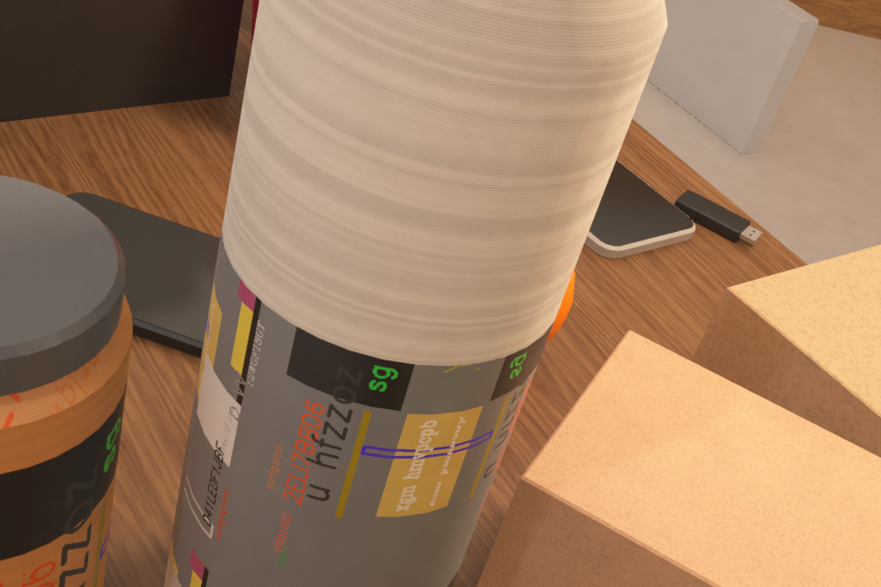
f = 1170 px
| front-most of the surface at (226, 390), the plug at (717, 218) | the surface at (226, 390) |
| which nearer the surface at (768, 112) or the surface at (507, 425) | the surface at (507, 425) |
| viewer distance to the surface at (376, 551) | 0.302 meters |
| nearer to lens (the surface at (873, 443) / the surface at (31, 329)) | the surface at (31, 329) |
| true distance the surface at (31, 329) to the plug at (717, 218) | 0.478 meters |
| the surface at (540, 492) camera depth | 0.338 meters |
